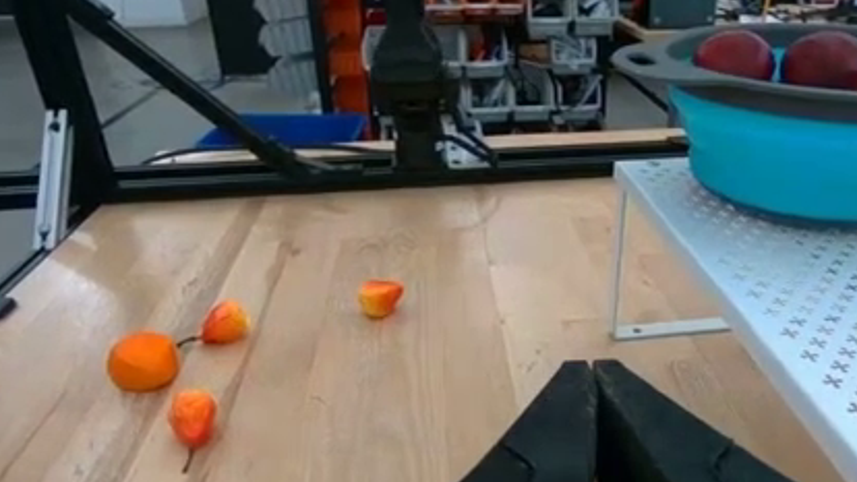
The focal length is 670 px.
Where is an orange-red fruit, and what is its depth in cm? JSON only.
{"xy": [139, 363], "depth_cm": 45.2}
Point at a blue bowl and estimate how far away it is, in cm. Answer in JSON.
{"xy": [831, 156], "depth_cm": 31.7}
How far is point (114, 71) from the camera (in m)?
4.06
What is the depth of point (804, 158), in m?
0.33
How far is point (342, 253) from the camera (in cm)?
64.3
